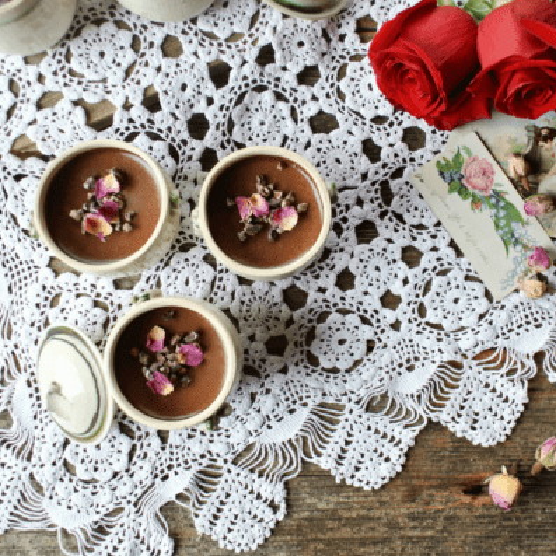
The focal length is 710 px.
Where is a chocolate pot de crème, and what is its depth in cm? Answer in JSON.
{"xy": [79, 196], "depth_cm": 39.6}
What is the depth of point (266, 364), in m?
0.42
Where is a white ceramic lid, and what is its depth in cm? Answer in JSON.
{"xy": [74, 384], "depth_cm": 39.1}
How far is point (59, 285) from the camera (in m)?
0.42
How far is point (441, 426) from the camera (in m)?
0.42
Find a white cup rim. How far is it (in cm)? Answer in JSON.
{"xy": [49, 179], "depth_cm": 39.0}
